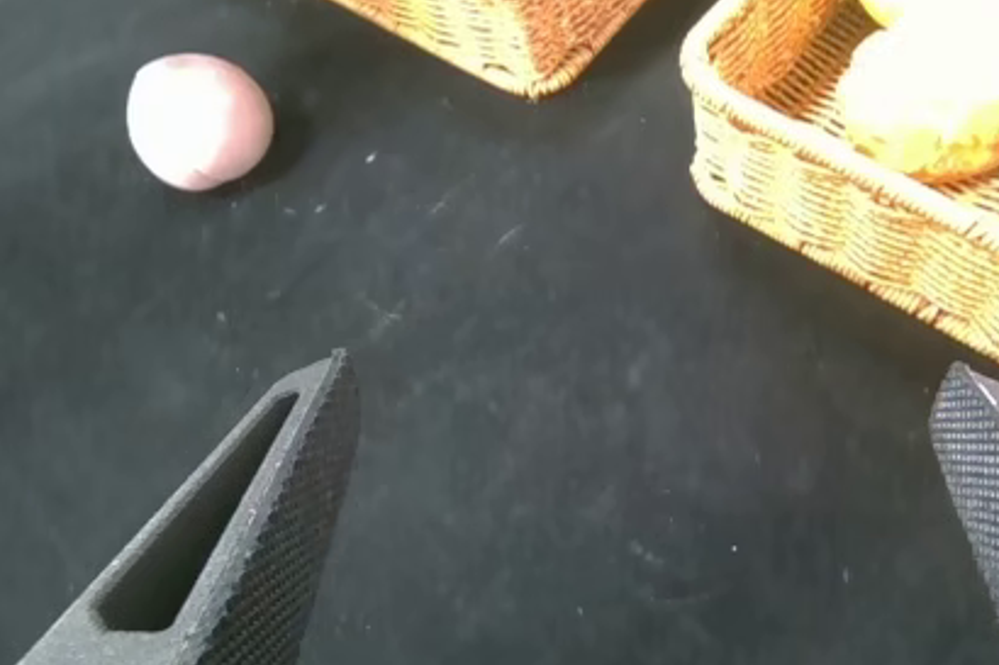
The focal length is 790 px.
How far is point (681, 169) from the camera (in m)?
0.364
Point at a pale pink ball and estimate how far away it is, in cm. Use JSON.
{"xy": [198, 110], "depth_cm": 38.1}
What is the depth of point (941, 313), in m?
0.307
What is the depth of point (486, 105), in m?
0.402
